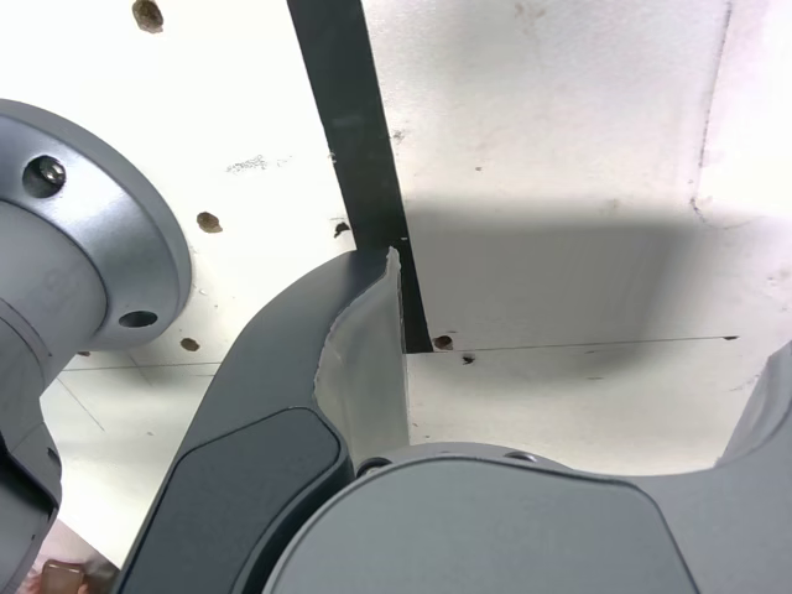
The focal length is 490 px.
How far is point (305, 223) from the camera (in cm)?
17.2
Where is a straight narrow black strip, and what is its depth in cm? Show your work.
Location: (360, 150)
Opposite edges: (339, 181), (394, 166)
Size in the image = √((394 - 339)² + (181 - 166)²) = 57 px
Actual size ≈ 1.9 cm
Depth = focal length · actual size / size in the image = 490 · 1.9 / 57 = 16.3 cm
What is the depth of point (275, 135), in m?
0.15
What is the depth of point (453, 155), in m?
0.15
